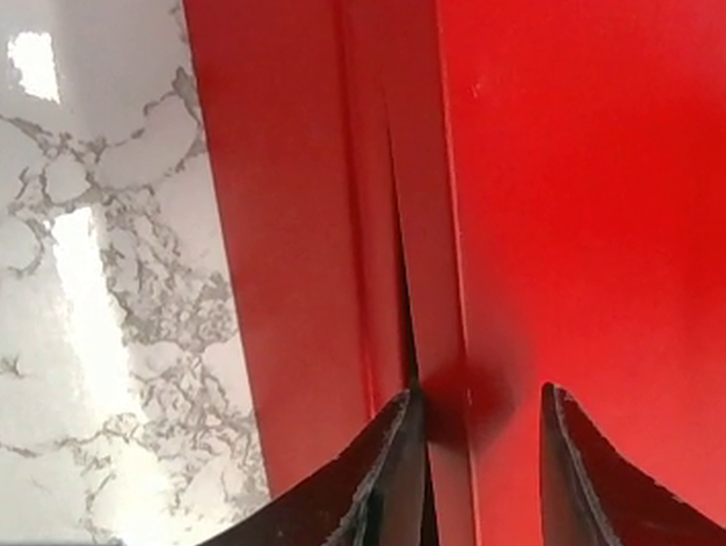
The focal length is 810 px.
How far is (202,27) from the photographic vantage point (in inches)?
6.68

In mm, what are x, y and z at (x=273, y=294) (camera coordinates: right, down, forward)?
(-19, 5, 185)

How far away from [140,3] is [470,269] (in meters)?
0.089

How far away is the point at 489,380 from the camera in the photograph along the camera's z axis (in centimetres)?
14.2

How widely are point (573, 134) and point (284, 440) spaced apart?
4.49 inches

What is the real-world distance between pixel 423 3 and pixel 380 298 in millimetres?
54

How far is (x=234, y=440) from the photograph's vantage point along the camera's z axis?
22.5cm

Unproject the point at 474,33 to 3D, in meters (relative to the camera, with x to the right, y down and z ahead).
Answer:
(0.017, -0.036, 0.121)

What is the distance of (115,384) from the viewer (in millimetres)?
196

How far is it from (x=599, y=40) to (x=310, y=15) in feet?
0.169

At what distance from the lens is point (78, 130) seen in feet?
0.560

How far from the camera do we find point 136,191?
0.183m

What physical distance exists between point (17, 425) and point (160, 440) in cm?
3.6

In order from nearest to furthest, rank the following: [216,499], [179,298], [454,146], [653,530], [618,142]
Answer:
[653,530], [454,146], [618,142], [179,298], [216,499]

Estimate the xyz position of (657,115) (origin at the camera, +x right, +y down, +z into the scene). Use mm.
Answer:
(62, -33, 163)

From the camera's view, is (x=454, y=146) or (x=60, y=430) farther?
(x=60, y=430)

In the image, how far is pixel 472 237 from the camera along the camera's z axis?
5.12 inches

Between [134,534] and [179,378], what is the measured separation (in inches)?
1.76

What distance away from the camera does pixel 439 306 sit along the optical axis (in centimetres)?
13.4

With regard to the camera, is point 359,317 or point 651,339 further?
point 651,339

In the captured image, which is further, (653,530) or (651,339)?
(651,339)

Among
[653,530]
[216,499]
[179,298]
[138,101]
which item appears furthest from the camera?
[216,499]

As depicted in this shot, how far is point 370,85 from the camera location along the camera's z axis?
0.132m
